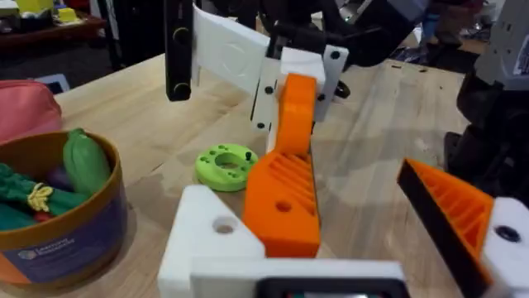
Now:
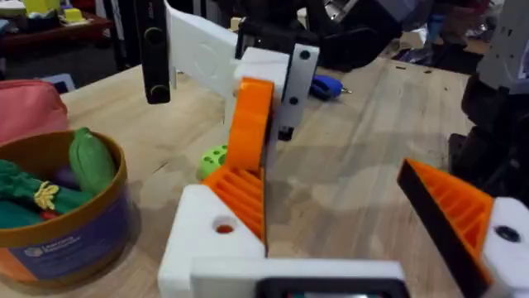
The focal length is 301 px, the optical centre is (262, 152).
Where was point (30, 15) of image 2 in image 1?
[23, 15]
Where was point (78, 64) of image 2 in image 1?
[73, 64]
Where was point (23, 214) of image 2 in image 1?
[16, 217]
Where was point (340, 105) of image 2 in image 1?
[337, 104]
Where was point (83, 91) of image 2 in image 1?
[77, 91]
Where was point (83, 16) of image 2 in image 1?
[78, 16]
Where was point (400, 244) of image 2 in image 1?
[397, 243]
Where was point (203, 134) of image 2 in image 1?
[199, 134]
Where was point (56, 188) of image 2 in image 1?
[50, 189]
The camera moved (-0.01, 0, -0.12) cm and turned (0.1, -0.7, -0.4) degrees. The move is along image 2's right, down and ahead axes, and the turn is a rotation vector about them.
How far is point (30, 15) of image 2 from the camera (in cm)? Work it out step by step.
Match in image 1: (23, 15)
Lens distortion: small
With the camera's turn undone = (23, 15) rotated by (-0.1, 0.7, 0.4) degrees = (30, 15)
Parallax in x = 30 - 30 = 0 px, too small to triangulate
Depth by eye ≈ 124.2 cm
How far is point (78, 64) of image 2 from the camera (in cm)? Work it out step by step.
Match in image 1: (73, 64)
Lens distortion: small
With the camera's turn undone = (73, 64) rotated by (-0.1, 0.7, 0.4) degrees = (79, 64)
Parallax in x = 79 - 78 = 1 px, too small to triangulate
Depth by eye ≈ 300.4 cm
